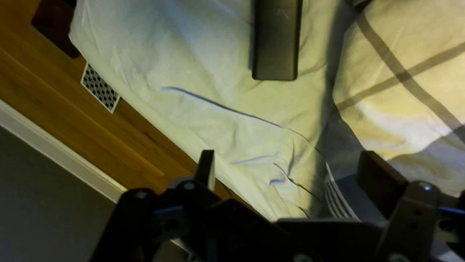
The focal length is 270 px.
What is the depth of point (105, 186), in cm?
160.0
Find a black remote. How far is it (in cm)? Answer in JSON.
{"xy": [277, 43], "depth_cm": 28.4}
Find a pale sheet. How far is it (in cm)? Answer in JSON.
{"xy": [217, 127], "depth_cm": 38.2}
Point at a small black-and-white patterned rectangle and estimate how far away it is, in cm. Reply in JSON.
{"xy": [99, 88], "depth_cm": 118.4}
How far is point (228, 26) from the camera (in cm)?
30.0
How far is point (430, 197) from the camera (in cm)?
10.6
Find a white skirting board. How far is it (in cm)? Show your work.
Location: (61, 156)
Opposite edges: (52, 160), (63, 144)
Span in pixels = √((63 − 52)² + (160 − 144)²) = 19 px
Physical span ≈ 10.4 cm
Depth = focal length × physical span / span in pixels = 270 × 10.4 / 19 = 147.8 cm
